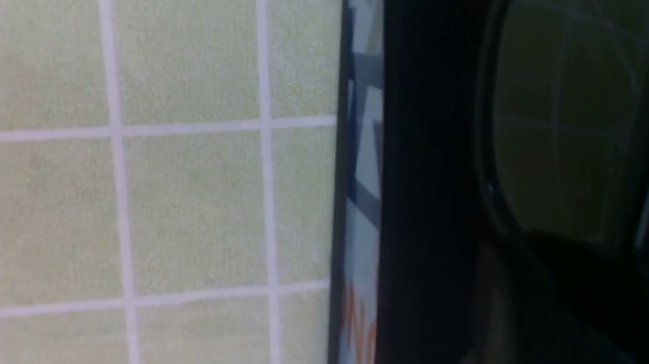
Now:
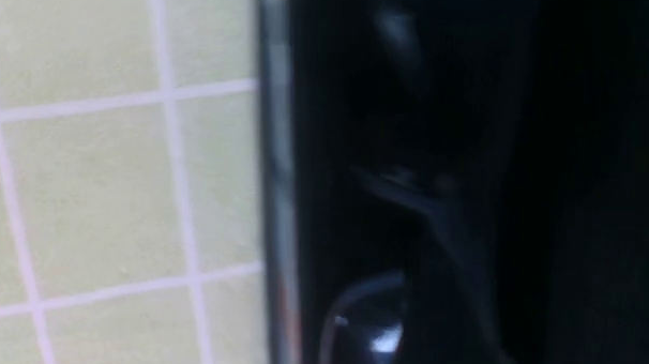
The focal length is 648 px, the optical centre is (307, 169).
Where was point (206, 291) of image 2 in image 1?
[280, 302]
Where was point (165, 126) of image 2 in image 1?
[261, 151]
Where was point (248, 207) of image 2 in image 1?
[325, 228]
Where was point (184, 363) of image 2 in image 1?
out of view
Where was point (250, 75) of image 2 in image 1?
[334, 112]
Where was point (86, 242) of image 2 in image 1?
[181, 248]
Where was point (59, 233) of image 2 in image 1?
[159, 239]
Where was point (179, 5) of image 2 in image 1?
[284, 47]
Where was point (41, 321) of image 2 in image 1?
[133, 317]
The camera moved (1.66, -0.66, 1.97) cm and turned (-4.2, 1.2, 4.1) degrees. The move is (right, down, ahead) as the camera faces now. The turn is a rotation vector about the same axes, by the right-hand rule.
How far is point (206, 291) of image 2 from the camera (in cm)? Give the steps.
In image 1: (280, 302)
Lens distortion: small
Corrected for the turn = (280, 302) rotated by (4.2, -1.2, -4.1) degrees = (275, 255)
Parallax in x = 275 - 206 = 69 px
Pixels from centre = 275 - 307 = -32 px
Depth = (focal length * move right - pixels from centre * move ahead) / parallax = (648 * 1.66 - (-32) * 1.97) / 69 = (1075.68 - (-63.04)) / 69 = 1138.72 / 69 = 16.5 cm
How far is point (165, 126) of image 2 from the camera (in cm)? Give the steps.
In image 1: (261, 151)
Lens distortion: small
Corrected for the turn = (261, 151) rotated by (4.2, -1.2, -4.1) degrees = (244, 107)
Parallax in x = 244 - 165 = 79 px
Pixels from centre = 244 - 307 = -63 px
Depth = (focal length * move right - pixels from centre * move ahead) / parallax = (648 * 1.66 - (-63) * 1.97) / 79 = (1075.68 - (-124.11)) / 79 = 1199.79 / 79 = 15.2 cm
